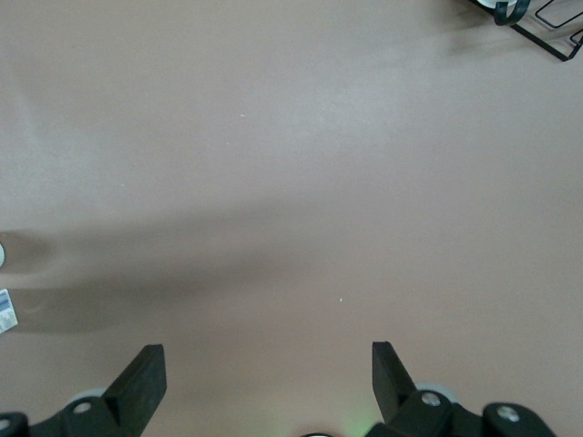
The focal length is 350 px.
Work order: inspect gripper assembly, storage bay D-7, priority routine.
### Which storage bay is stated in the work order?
The work order states storage bay D-7.

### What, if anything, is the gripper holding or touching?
The gripper does not appear to be holding anything between its fingers.

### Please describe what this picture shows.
The picture shows a mostly bare, beige-grey surface with soft shadows, two black gripper fingers at the bottom edge, a black wire-framed object in the top right corner, and small partly visible items at the left edge.

### How far back from the lens is the spot at x=36, y=100?
0.587 m

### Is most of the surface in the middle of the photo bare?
Yes, it is mostly bare.

### Could you estimate how far the spot at x=353, y=246 is from the camera?
0.635 m

### Please report the distance between the lens and the rack located at x=547, y=19.
0.554 m

